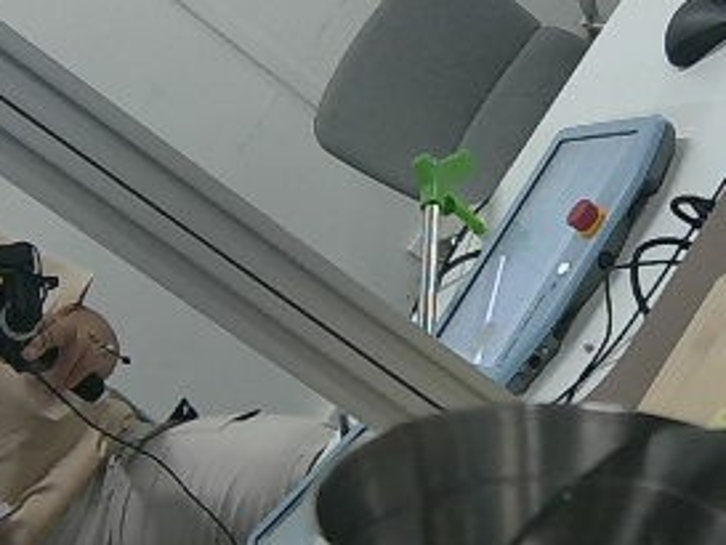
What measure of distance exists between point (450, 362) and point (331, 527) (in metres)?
0.422

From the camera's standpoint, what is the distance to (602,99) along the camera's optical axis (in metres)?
1.352

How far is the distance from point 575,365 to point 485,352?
0.426 ft

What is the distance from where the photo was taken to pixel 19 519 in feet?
5.519

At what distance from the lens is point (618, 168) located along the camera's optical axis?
1118mm

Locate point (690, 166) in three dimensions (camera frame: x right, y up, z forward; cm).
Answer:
(28.7, 9.4, 106.9)

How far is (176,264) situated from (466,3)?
5.312ft

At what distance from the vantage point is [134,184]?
25.07 inches

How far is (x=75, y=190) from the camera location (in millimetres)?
632

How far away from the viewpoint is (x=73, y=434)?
172.1cm

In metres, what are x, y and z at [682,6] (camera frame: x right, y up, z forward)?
(0.318, 0.265, 1.211)

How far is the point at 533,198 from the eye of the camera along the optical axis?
126.2 cm

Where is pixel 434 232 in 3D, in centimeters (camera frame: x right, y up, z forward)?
(7.6, 4.2, 129.3)

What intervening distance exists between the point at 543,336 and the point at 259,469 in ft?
1.794

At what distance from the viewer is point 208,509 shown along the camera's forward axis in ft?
5.056

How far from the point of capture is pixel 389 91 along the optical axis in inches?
82.85

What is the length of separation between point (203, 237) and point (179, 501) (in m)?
0.993
